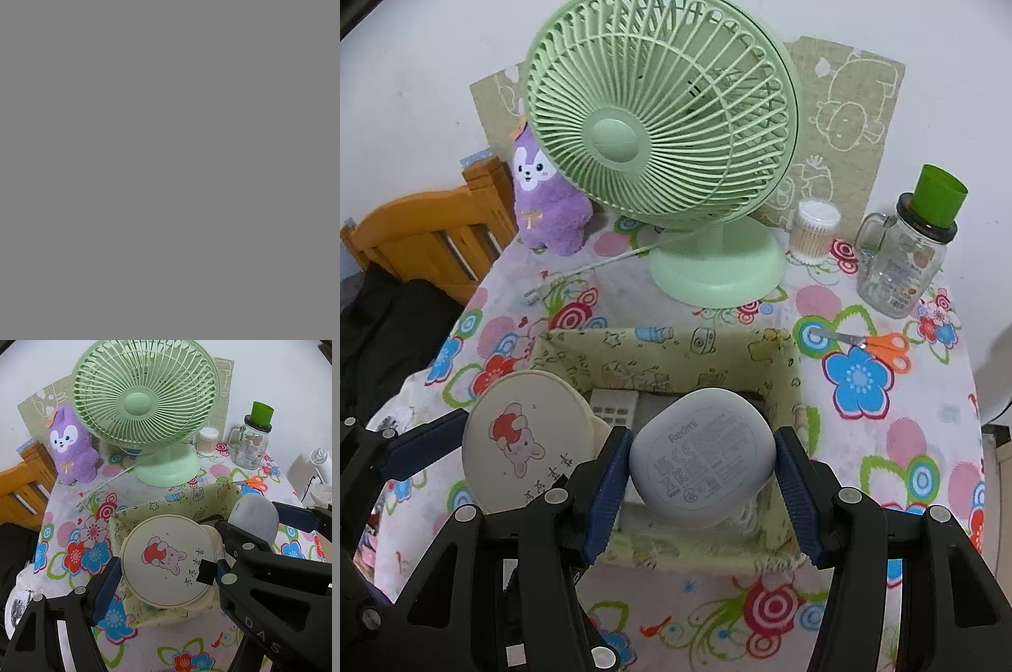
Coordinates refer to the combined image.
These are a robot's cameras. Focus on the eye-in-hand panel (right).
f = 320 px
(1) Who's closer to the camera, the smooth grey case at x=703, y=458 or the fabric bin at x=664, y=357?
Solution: smooth grey case
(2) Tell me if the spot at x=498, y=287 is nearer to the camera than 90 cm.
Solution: Yes
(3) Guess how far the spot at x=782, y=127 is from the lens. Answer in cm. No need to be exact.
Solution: 15
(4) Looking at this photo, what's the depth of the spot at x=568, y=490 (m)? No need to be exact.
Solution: 0.08
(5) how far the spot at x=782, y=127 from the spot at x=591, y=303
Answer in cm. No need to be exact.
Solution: 30
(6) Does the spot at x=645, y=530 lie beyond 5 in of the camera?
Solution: Yes
